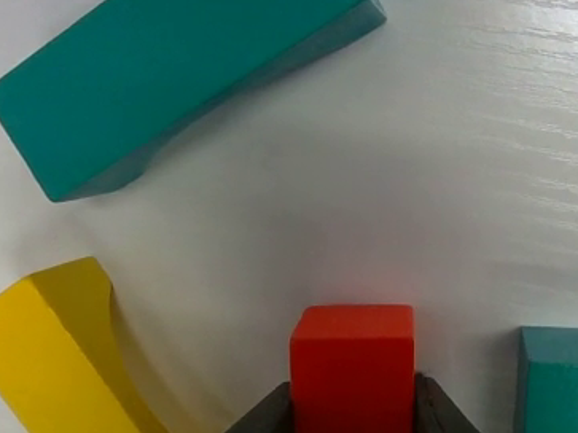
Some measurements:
### Locate the red block near (351, 352) first; is the teal block near (244, 5) on its left or right side in the image?
left

### What vertical direction in the picture is the red block near (351, 352) from the teal block near (244, 5), up or down?
down

### Does the gripper overshoot the teal block near (244, 5) with its fingertips when it advances 2 centimetres in its pointing direction? Write 1 for yes and 0 for no.
0

